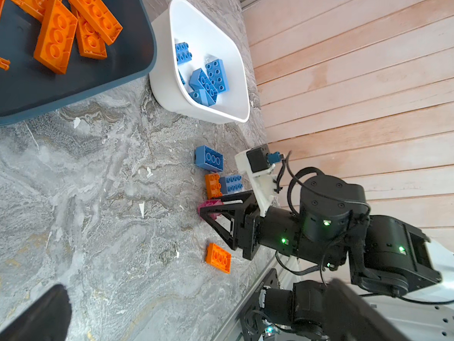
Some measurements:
1. Tell me the distance from the camera to the stray blue brick @ (x=209, y=160).
About 464 mm.
2. Determine how far the end effector tips are from the white tub @ (x=181, y=24).
About 436 mm.
3. Is the orange brick @ (x=217, y=254) sitting left or right of the fingertips?
Right.
4. how far is the stray blue brick @ (x=209, y=160) off the gripper centerline, left or right?
Right by 31 mm.
5. How far ahead of the fingertips is the orange brick @ (x=217, y=254), measured along the gripper's pointing direction?
About 262 mm.
